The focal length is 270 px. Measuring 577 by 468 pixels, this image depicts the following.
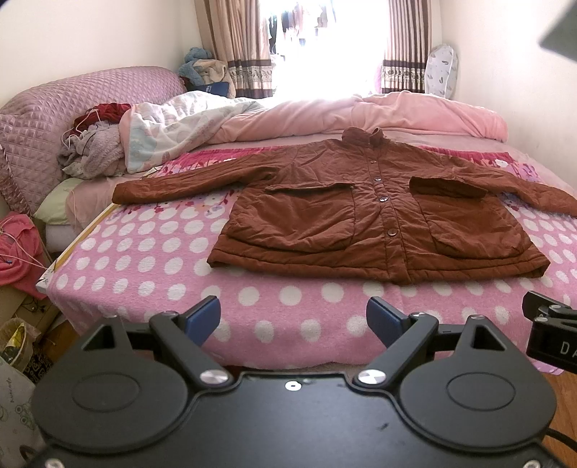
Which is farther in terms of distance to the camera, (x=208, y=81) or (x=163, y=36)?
(x=208, y=81)

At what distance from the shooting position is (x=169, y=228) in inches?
21.81

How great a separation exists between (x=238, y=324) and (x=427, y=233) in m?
0.327

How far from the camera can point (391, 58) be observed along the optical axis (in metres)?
2.278

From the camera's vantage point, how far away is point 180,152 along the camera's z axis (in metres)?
0.981

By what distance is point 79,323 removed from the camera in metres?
0.390

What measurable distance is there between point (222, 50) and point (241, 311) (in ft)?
9.961

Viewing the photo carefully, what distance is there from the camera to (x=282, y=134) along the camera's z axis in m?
1.080

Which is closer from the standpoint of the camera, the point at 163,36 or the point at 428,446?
the point at 428,446

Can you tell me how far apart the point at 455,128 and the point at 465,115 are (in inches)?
3.35

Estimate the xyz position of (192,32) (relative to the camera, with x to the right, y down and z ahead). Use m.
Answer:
(-1.057, -2.085, 2.022)

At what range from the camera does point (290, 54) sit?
8.721 feet

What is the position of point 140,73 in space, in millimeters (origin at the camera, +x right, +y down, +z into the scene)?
(-1166, -1216, 1503)

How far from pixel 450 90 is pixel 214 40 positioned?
8.470 ft

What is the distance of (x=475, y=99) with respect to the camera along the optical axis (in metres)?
1.753

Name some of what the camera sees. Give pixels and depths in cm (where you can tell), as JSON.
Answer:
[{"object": "quilted headboard", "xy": [54, 104]}, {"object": "bag", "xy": [14, 345]}, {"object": "pink polka-dot blanket", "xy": [144, 252], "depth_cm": 48.7}, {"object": "brown jacket", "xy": [379, 219], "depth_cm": 45.1}]

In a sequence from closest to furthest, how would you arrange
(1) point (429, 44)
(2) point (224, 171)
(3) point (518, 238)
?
1. (3) point (518, 238)
2. (2) point (224, 171)
3. (1) point (429, 44)

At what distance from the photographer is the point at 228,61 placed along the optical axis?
8.075 ft
